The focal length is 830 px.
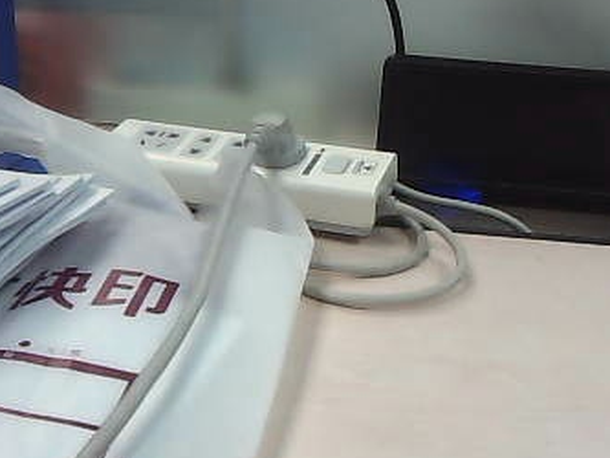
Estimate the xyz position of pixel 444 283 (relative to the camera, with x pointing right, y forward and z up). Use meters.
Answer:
(0.081, 0.481, -0.032)

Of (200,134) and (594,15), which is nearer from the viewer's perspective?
(200,134)

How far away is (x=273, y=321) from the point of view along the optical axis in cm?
39.5

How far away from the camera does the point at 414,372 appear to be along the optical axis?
0.406 m

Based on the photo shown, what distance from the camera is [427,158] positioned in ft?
2.095

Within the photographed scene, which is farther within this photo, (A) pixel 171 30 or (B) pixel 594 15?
(A) pixel 171 30

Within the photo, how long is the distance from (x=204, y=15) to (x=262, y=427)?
415 millimetres

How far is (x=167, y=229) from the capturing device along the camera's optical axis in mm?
450

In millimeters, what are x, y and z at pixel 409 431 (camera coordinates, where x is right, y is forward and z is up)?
(47, 365, -91)

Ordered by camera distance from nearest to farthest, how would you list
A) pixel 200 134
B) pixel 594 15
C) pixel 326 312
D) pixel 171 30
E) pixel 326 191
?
pixel 326 312 → pixel 326 191 → pixel 200 134 → pixel 594 15 → pixel 171 30

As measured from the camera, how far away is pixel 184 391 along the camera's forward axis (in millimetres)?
343

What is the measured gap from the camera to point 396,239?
53.7cm

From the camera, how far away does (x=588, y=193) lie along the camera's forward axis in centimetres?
62.2

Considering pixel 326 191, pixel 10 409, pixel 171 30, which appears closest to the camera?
pixel 10 409

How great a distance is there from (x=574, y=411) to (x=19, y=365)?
0.248 meters

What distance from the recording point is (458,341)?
43.3 cm

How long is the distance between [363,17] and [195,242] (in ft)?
0.943

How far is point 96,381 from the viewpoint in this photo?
0.339 m

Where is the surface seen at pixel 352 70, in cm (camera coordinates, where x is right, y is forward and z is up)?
(3.8, 66.8, 12.5)

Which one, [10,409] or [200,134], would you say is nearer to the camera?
[10,409]

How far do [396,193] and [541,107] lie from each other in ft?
0.413

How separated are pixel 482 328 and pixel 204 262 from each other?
15.5 cm

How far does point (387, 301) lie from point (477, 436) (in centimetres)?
11.7
